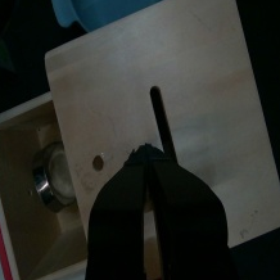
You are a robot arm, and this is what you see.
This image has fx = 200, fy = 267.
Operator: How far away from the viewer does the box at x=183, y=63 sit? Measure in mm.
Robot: 147 millimetres
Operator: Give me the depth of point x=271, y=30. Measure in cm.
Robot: 26.3 centimetres
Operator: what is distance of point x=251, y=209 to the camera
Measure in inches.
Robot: 5.9 inches
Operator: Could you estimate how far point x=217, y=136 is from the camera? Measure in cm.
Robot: 14.9 centimetres
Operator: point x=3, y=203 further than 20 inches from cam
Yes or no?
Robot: No
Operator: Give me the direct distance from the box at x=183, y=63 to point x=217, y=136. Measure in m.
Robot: 0.048 metres
